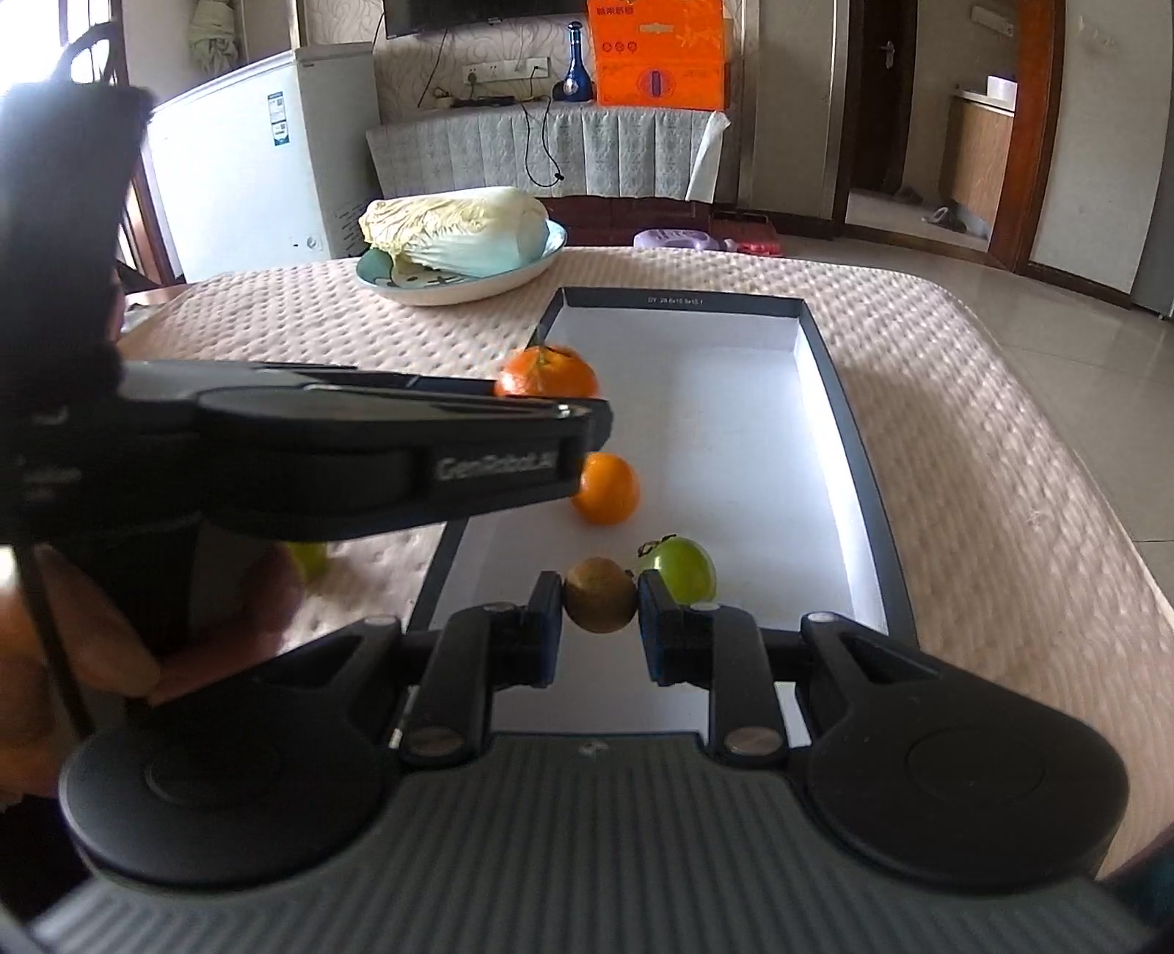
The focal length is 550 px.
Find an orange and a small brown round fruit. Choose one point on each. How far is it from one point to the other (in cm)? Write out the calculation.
Orange: at (609, 485), depth ~ 23.6 cm
Small brown round fruit: at (596, 591), depth ~ 13.4 cm
Offset across the image ~ 2.1 cm
Depth offset = 23.6 - 13.4 = 10.2 cm
Total distance = sqrt(offset across the image**2 + depth offset**2) = sqrt(2.1**2 + 10.2**2) = 10.4 cm
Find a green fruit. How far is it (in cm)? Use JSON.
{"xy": [682, 561], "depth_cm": 20.5}
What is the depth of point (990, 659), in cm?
18.1
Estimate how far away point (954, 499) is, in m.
0.257
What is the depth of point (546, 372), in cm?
19.6
